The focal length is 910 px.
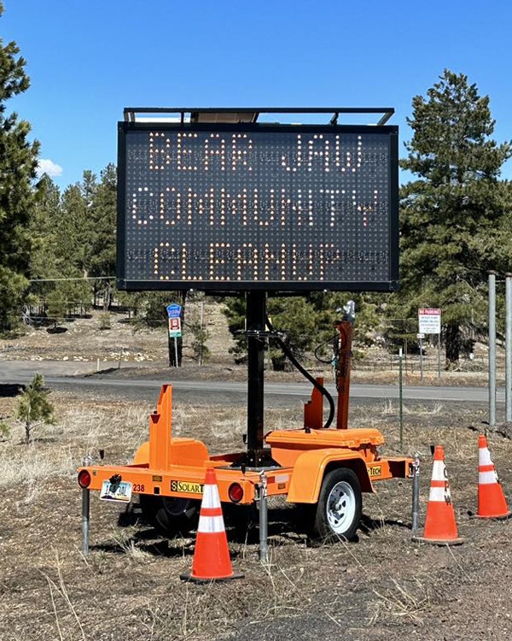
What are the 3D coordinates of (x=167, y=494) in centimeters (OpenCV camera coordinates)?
(-70, 137, 722)

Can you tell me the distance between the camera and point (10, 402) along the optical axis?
26.1 meters

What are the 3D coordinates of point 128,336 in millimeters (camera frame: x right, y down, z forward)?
(-9879, 1223, 70812)

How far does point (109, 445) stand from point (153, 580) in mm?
8902

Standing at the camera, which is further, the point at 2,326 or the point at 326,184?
the point at 2,326

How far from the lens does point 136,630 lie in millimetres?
5082

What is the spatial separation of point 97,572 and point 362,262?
331 centimetres

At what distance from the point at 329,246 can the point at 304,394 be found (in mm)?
21876

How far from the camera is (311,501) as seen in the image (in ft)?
23.7

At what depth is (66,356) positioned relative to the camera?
6000 centimetres

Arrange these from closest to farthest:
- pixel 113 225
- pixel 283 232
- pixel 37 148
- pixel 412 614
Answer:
pixel 412 614
pixel 283 232
pixel 37 148
pixel 113 225

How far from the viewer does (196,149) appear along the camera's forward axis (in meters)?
7.79

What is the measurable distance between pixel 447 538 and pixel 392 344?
2057 inches

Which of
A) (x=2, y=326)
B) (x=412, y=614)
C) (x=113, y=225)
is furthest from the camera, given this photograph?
(x=113, y=225)

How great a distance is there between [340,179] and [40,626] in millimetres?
4409

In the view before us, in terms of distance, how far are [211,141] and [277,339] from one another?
6.10 ft

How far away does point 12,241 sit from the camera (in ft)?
68.1

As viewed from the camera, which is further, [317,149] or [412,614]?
[317,149]

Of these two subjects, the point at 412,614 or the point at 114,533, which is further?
the point at 114,533

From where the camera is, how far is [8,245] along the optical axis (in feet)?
68.6

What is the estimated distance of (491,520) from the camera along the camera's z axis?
8852mm

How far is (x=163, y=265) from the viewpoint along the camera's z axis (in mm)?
7660

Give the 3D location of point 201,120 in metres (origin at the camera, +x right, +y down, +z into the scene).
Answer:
(-0.47, -1.72, 7.90)
